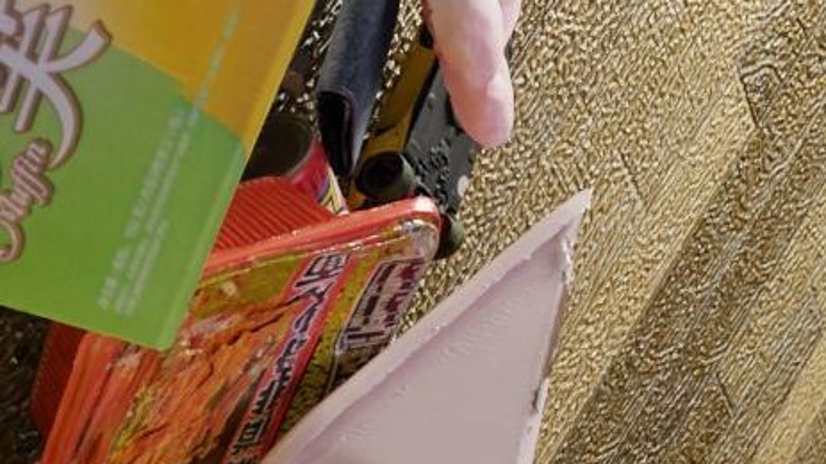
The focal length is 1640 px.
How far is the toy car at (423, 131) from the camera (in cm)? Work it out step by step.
Endpoints: (428, 33), (355, 210)
Physical size ~ 9.7 cm
Apparent size = sqrt((428 - 355)**2 + (210 - 33)**2) = 191 px
Depth = focal length * physical size / apparent size = 1640 * 9.7 / 191 = 83.3 cm
